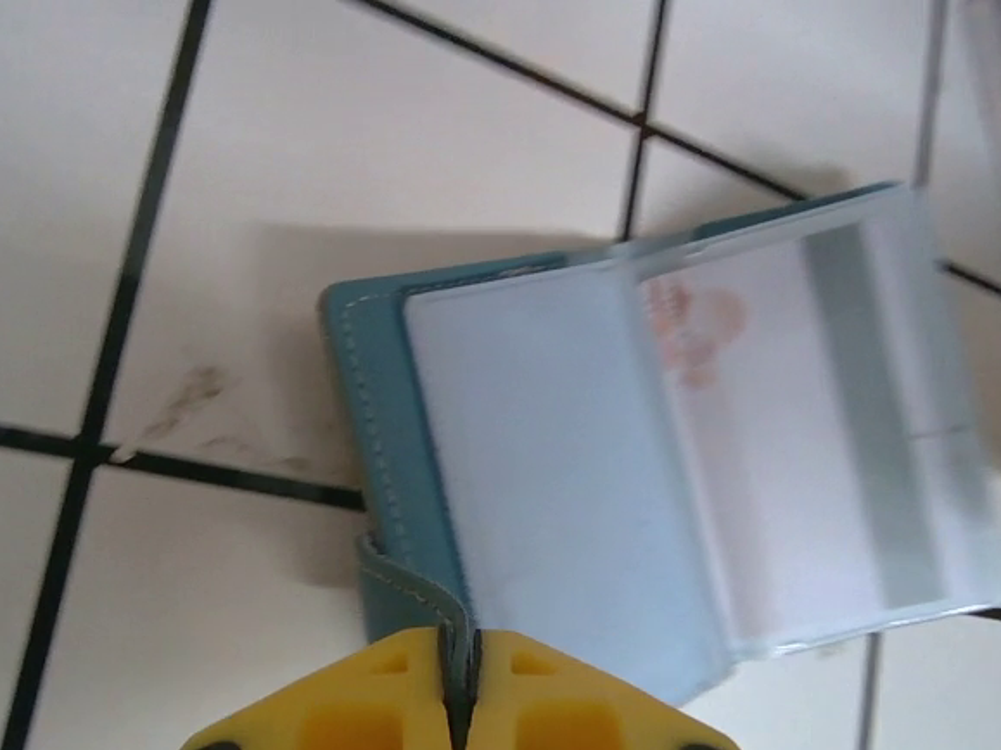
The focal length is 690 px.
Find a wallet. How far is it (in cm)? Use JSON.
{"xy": [682, 457], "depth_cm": 15.1}
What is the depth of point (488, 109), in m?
0.15
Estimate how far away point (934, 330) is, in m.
0.16
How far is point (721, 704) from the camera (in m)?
0.16
